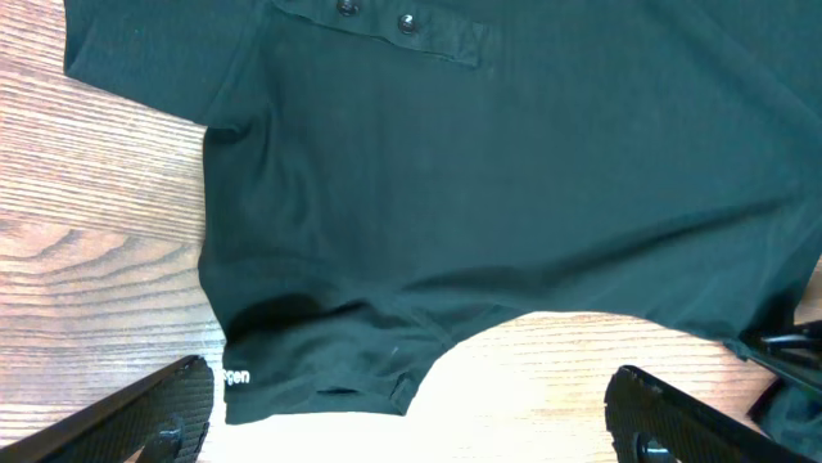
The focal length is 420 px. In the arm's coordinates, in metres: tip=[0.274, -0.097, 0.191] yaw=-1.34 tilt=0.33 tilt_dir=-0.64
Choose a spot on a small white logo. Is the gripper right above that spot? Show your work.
Small white logo: at (235, 377)
Going straight down, the gripper lands at: (337, 213)
Error right in the image ≈ -0.072 m
Error up in the image ≈ -0.105 m
Image right, in the arm's axes = (cos(yaw), sin(yaw)) = (cos(-1.34), sin(-1.34)) = (0.229, -0.973)
Image up, in the arm's axes = (-sin(yaw), cos(yaw)) = (0.973, 0.229)
Move = error right × image right + error up × image up = -0.072 × (0.229, -0.973) + (-0.105) × (0.973, 0.229) = (-0.119, 0.046) m
Target = tip + move = (0.274, -0.097) + (-0.119, 0.046) = (0.155, -0.051) m
Distance to move = √((-0.119)² + 0.046²) = 0.128 m
Lined up (within 0.02 m)? 0.128 ≥ 0.02, so no
